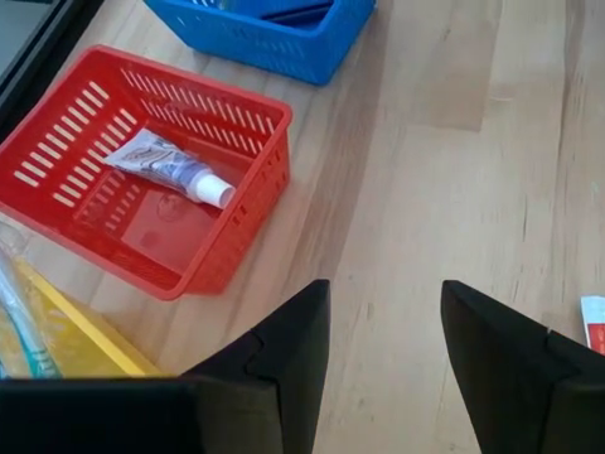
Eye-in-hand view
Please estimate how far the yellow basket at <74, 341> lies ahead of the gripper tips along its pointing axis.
Roughly 75 millimetres

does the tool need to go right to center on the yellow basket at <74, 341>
No

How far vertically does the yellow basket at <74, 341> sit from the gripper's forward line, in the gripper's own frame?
Down by 66 millimetres

